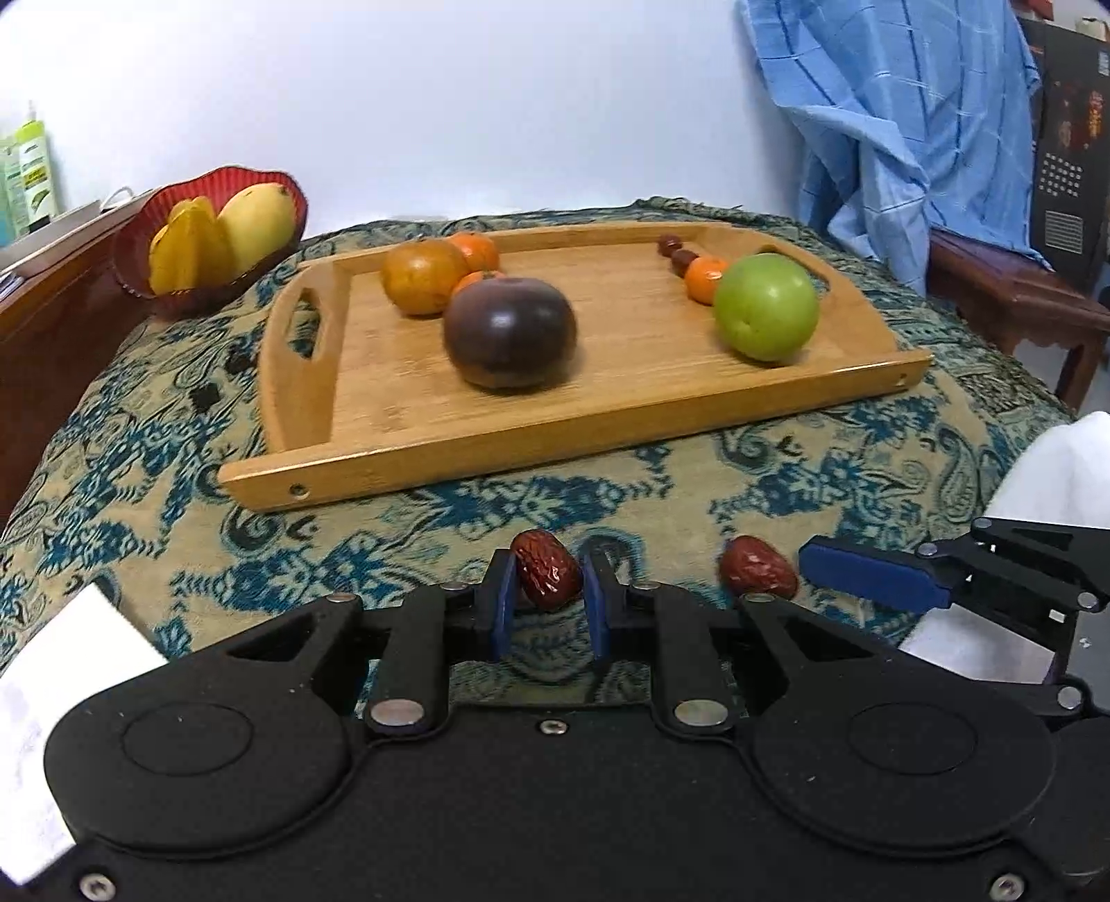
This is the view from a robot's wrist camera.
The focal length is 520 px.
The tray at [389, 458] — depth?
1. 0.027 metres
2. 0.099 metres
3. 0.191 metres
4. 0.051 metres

3. 0.191 metres

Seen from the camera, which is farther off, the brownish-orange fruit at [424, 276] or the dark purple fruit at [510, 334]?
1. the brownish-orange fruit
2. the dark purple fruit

1. the brownish-orange fruit

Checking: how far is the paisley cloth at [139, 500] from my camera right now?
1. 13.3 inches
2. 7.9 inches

2. 7.9 inches

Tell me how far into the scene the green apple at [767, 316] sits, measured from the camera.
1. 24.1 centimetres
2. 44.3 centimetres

1. 24.1 centimetres

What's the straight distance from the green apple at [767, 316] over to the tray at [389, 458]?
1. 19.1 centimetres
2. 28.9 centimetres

1. 19.1 centimetres

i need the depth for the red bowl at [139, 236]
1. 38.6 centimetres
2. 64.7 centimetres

1. 38.6 centimetres

